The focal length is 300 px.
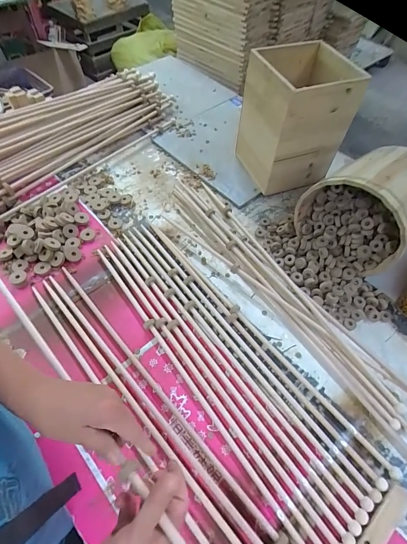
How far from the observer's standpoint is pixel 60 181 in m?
0.85

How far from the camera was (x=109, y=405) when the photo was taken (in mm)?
330

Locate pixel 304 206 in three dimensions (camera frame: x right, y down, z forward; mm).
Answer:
(234, -151, 686)

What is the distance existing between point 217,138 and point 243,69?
1.244 feet

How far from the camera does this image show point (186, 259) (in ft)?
2.34

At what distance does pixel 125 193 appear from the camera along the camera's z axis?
82.2 centimetres

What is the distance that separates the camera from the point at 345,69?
69.8 cm

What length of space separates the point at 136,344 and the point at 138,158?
0.59 m

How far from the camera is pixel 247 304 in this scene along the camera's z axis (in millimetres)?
653

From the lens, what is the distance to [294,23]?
1156 mm

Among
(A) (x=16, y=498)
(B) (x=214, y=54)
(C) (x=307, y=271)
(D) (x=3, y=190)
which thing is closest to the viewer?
(A) (x=16, y=498)

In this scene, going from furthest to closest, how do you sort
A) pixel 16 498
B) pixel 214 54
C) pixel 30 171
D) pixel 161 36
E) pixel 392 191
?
pixel 161 36 → pixel 214 54 → pixel 30 171 → pixel 392 191 → pixel 16 498

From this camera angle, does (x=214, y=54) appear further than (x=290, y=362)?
Yes

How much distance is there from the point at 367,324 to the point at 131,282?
0.52m

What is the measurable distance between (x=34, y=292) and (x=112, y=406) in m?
0.43

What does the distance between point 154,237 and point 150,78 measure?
62.6 centimetres

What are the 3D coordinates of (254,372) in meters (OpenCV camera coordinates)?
(0.098, 0.194, 0.570)

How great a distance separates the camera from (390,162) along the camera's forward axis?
59.5 cm

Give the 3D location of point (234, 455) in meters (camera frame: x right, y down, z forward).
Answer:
(0.052, 0.309, 0.498)

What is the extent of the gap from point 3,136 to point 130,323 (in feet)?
2.16

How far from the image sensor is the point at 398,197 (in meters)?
0.53

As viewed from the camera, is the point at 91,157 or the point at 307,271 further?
the point at 91,157

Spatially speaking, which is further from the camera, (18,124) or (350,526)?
(18,124)
